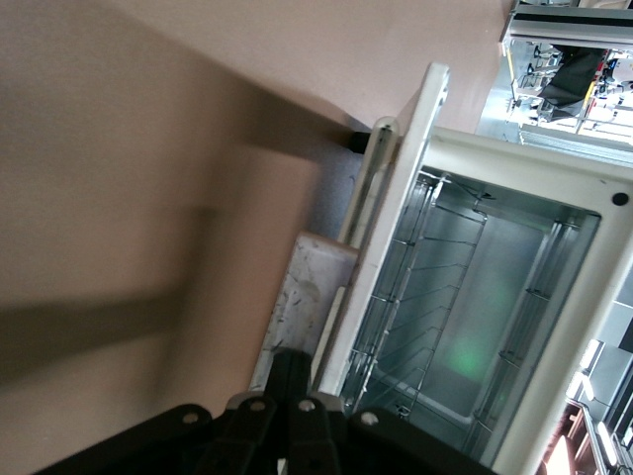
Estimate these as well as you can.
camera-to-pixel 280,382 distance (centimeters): 12.4
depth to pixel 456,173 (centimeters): 26.2
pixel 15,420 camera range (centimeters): 16.5
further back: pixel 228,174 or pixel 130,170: pixel 228,174
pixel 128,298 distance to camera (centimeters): 19.1
